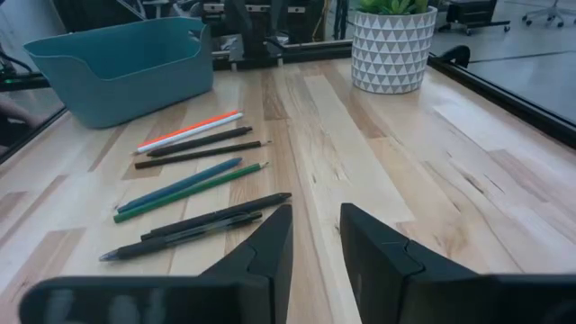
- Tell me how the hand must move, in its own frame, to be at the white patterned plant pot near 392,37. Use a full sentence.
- Seen from the gripper's frame, the fingertips reach the white patterned plant pot by moving 15.1 cm right, 8.0 cm up and 39.9 cm forward.
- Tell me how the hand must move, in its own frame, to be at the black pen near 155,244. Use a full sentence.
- Seen from the gripper's frame, the fingertips reach the black pen near 155,244 by moving 12.8 cm left, 10.0 cm down and 11.7 cm forward.
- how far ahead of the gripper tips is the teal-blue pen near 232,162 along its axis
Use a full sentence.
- The forward offset of the teal-blue pen near 232,162 from the gripper's fingertips along the gripper's axis is 23.9 cm.
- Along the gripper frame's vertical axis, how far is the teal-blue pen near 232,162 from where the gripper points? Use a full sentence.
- For the arm to point straight at the teal-blue pen near 232,162, its up/down shift in gripper coordinates is 6.9 cm down.
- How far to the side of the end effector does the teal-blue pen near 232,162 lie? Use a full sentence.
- I need to move sideways to line up with the teal-blue pen near 232,162, and the move is 8.0 cm left.
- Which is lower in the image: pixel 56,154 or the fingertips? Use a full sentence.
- The fingertips are lower in the image.
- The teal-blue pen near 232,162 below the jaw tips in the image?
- No.
